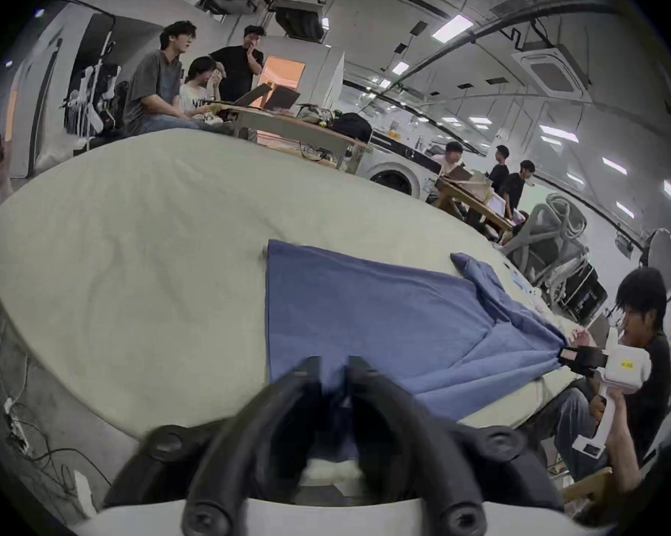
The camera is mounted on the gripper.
Range to the spot at (366, 255), in mm? Don't use digits.
Answer:
three hundred sixty-seven millimetres
What's the front-to-back distance from the spot at (162, 373) to the spot at (369, 218), relative to the camera, in mm? Don't use digits.
Answer:
four hundred twelve millimetres
In this picture, how far from the camera is the spot at (460, 378), in mm? Don't use digits.
Answer:
one hundred ninety-three millimetres
